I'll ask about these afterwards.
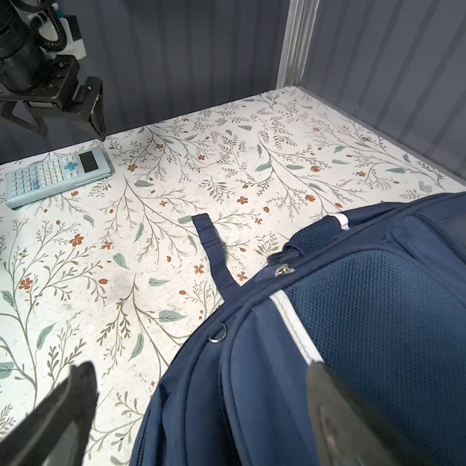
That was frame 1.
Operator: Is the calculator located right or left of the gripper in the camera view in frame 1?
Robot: left
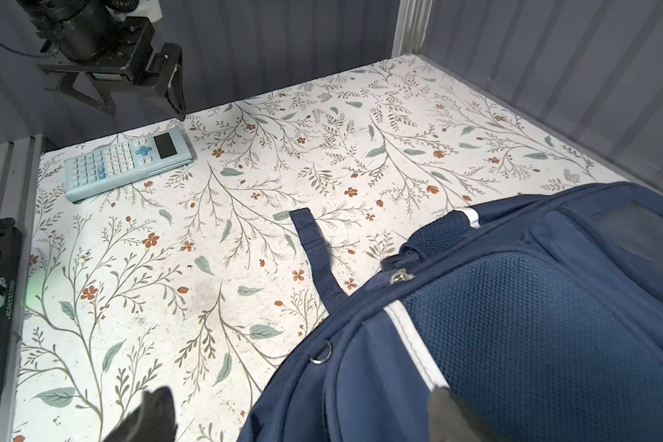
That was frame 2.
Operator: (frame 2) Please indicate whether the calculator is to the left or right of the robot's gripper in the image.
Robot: left
